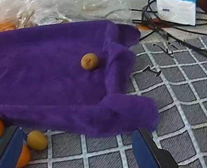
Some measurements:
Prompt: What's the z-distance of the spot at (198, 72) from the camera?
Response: about 0.30 meters

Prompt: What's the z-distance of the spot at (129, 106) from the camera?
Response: about 0.22 meters

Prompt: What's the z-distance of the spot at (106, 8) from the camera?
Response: about 0.44 meters

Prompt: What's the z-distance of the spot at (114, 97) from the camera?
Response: about 0.23 meters

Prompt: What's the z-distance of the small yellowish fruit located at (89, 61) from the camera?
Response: about 0.30 meters

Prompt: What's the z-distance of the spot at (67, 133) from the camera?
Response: about 0.24 meters

